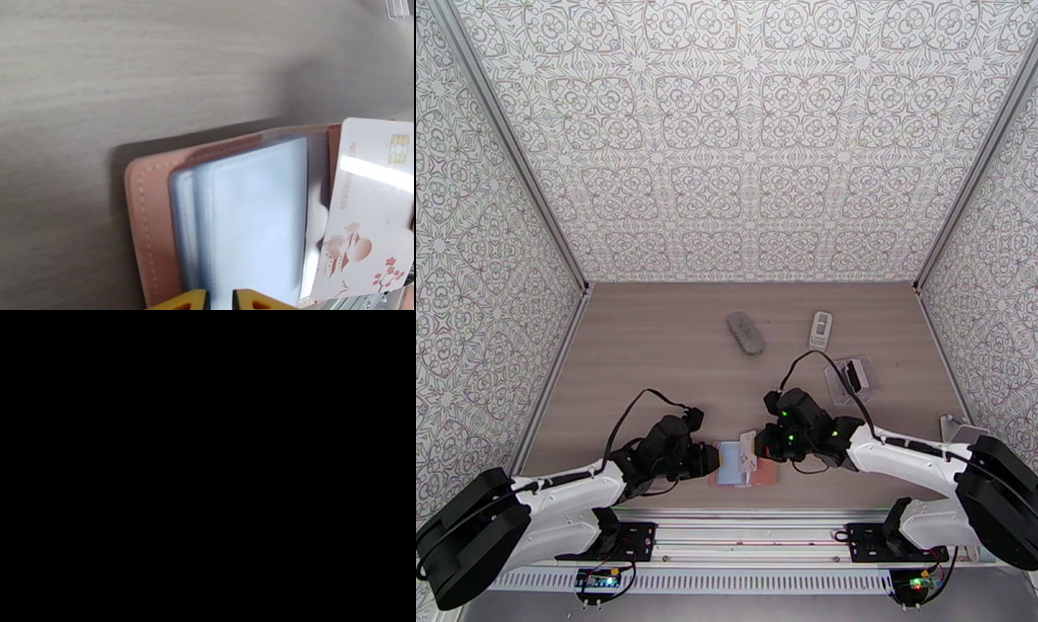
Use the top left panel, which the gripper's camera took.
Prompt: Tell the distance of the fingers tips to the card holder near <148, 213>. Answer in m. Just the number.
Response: 0.039

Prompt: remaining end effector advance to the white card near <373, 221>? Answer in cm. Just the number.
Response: 2.7

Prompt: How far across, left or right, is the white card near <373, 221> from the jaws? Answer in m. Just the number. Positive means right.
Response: 0.064

